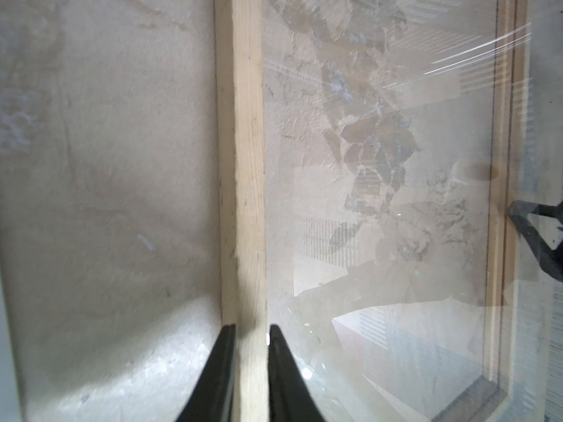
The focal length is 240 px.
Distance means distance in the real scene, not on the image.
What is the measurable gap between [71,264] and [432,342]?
28.5cm

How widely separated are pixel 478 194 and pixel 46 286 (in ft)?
1.177

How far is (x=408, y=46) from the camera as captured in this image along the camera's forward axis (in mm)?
193

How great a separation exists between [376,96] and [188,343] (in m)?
0.186

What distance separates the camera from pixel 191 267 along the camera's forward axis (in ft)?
0.345

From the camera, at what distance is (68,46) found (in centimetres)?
7.5

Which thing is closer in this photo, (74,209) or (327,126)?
(74,209)

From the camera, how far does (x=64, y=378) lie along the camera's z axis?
80mm

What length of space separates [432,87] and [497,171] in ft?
0.503

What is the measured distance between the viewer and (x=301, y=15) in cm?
13.3

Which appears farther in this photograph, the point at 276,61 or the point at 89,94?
the point at 276,61

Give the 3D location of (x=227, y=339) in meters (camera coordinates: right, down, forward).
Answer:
(-0.020, 0.042, 0.083)

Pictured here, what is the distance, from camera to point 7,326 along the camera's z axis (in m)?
0.070

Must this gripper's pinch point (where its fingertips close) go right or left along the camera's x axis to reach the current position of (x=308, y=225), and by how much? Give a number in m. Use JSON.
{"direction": "right", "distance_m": 0.028}

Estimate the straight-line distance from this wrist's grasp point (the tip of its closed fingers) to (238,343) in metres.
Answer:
0.008

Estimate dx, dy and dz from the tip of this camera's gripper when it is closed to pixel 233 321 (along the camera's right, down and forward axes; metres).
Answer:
(-0.009, -0.003, 0.008)

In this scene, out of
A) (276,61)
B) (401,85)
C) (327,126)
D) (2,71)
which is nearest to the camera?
(2,71)

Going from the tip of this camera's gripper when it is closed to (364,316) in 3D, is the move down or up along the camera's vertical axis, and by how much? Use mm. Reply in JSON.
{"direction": "down", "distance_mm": 22}

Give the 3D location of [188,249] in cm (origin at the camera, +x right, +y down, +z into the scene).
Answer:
(-4.3, 1.6, 10.4)

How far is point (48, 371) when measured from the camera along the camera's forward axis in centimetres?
7.7

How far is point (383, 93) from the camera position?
0.587ft

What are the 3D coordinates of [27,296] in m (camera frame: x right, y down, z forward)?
(-0.089, 0.028, 0.073)

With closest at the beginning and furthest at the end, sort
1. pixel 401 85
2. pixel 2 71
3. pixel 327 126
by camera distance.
pixel 2 71 → pixel 327 126 → pixel 401 85

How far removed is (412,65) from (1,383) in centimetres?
28.6

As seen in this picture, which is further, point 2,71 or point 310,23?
point 310,23

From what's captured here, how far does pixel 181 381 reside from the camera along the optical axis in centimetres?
10.6

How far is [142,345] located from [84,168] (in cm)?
7.2
